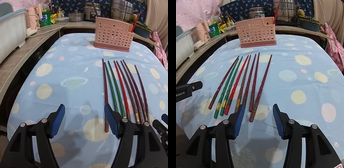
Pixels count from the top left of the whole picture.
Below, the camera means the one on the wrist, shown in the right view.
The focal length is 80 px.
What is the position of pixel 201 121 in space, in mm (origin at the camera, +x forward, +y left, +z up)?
(146, 150, -94)

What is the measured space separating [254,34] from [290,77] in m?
0.271

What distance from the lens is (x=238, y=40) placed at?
1.712ft

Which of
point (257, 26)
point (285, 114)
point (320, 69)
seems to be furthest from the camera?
point (257, 26)

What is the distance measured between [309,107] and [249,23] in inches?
15.03

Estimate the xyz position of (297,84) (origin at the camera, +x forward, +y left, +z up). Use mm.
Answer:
(182, -92, 0)

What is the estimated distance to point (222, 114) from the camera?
0.507 ft

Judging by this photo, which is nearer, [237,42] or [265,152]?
[265,152]

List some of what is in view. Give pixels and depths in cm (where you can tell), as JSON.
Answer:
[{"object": "pink perforated holder", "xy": [257, 33], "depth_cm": 31.7}, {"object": "red chopstick", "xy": [275, 14]}]

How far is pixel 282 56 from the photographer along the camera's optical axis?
0.881 ft

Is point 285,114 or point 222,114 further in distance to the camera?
point 222,114

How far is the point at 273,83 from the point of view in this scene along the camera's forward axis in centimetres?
19.5

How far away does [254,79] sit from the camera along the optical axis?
211 mm

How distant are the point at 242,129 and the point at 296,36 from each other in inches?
23.41

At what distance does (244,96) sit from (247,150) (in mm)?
117

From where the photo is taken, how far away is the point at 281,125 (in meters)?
0.074

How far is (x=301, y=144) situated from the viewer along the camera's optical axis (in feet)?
0.143

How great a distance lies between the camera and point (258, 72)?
0.229 meters
